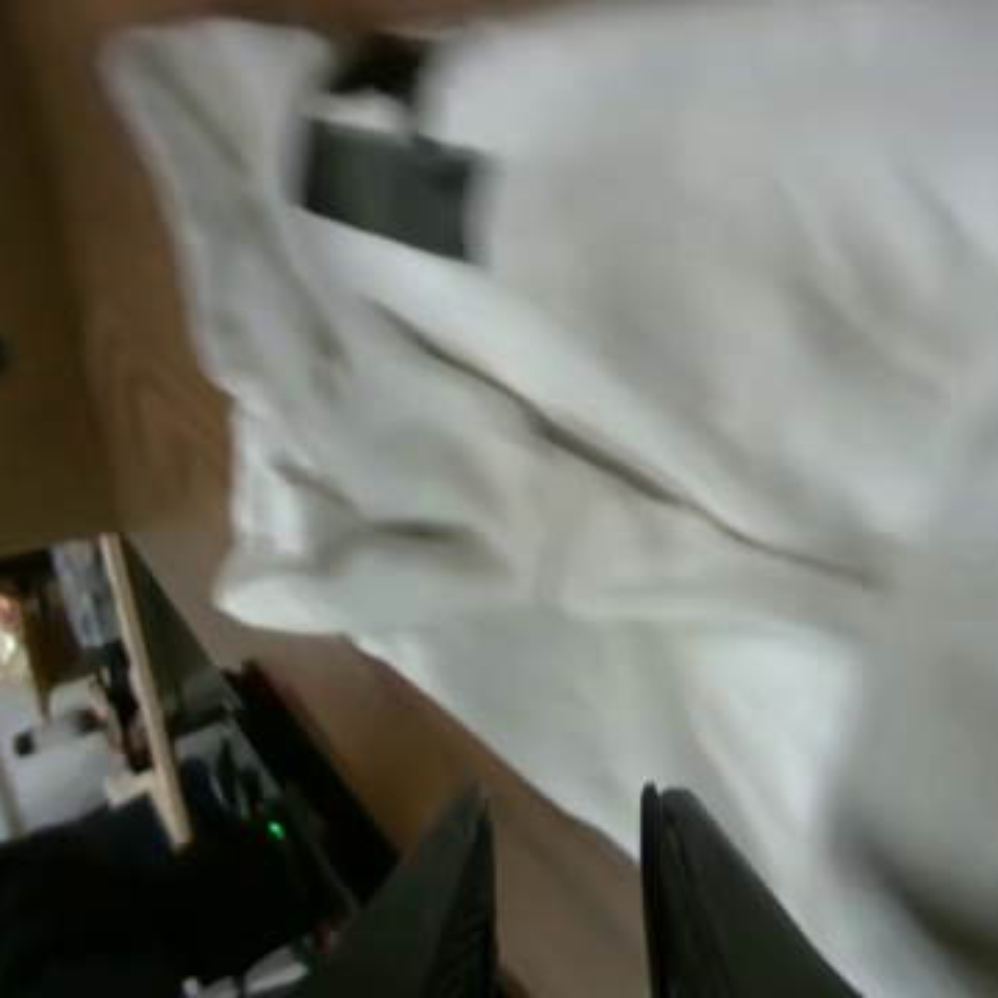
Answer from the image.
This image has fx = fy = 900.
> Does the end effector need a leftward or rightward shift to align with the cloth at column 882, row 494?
right
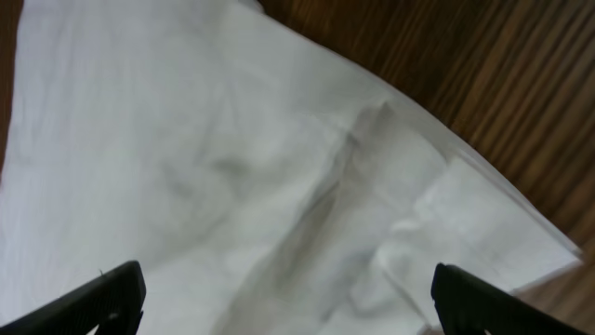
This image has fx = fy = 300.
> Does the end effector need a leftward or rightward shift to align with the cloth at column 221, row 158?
left
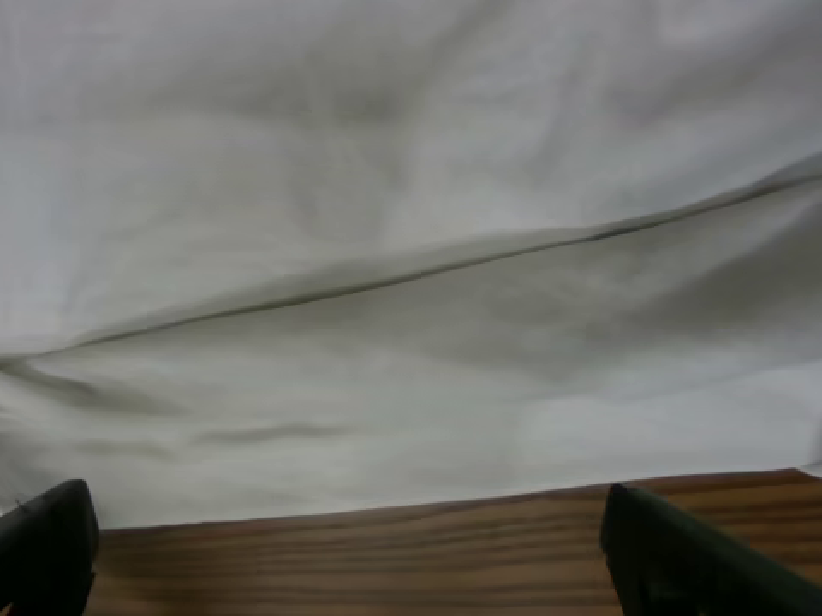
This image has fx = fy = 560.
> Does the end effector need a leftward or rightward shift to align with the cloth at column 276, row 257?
left
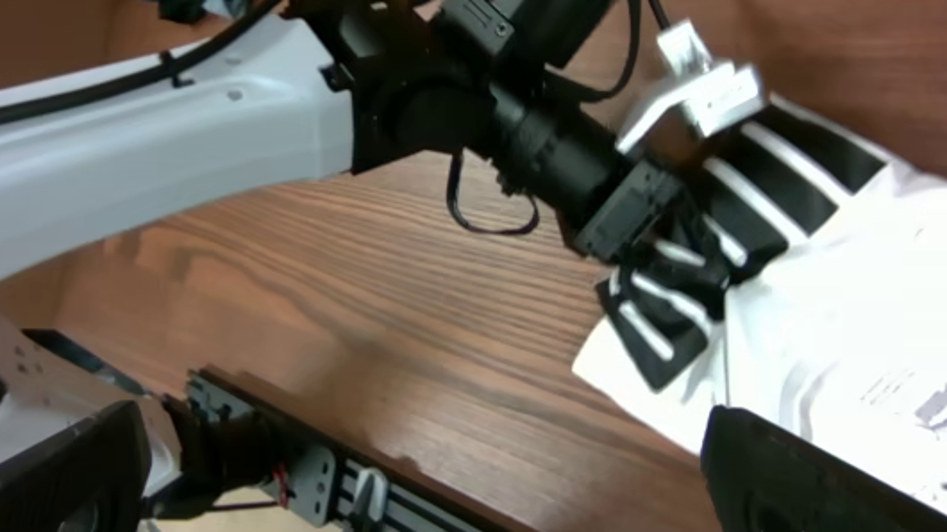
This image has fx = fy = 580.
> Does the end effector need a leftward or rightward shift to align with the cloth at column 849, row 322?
right
